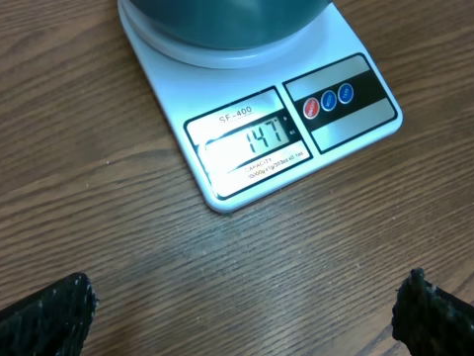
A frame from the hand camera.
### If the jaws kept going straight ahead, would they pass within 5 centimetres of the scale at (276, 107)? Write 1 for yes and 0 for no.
1

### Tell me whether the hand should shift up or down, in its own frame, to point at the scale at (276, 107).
Up.

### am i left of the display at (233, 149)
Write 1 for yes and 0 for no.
0

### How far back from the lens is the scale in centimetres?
21.4 centimetres.

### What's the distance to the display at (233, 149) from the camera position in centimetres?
20.3 centimetres.

